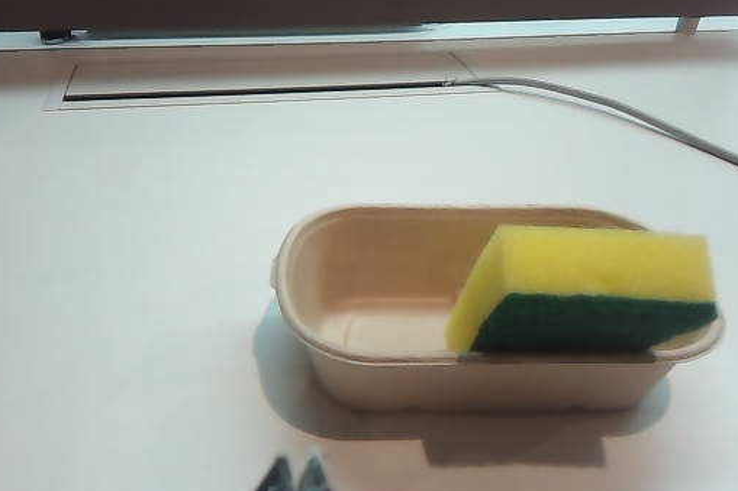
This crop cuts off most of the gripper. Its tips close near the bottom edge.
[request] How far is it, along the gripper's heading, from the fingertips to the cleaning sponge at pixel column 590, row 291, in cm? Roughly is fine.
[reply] 11 centimeters.
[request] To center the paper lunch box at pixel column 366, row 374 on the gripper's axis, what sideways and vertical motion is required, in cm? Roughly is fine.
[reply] 1 centimeter to the right, then 9 centimeters down.
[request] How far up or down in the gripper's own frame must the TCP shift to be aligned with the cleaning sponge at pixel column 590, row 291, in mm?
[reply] Go 40 millimeters down.
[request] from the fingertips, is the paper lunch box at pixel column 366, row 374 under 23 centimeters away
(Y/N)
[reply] Y.
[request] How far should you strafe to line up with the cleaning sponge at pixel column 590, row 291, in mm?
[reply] 80 millimeters to the right.
